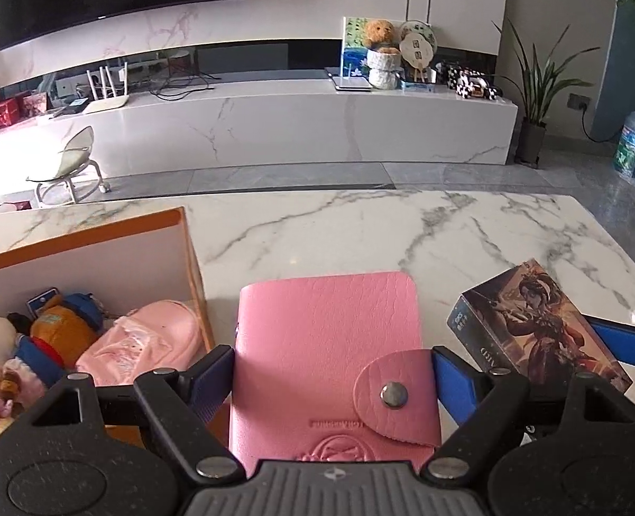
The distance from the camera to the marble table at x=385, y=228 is 52.5 cm.
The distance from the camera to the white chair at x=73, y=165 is 122.8 cm.
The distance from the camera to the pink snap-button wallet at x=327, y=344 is 13.5 cm.
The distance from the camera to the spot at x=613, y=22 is 143.1 cm.
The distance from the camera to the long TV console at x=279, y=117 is 147.1 cm.
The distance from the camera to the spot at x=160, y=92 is 150.0 cm.
